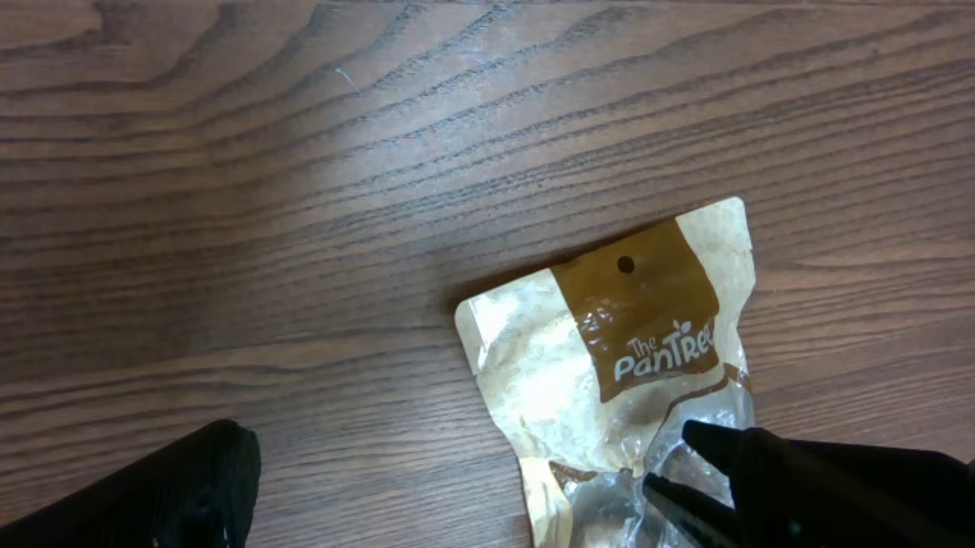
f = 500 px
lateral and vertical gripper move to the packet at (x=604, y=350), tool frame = 45 millimeters right and 38 millimeters down
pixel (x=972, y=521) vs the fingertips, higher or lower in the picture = lower
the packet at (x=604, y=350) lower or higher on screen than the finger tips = higher
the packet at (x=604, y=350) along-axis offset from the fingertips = 88 millimeters
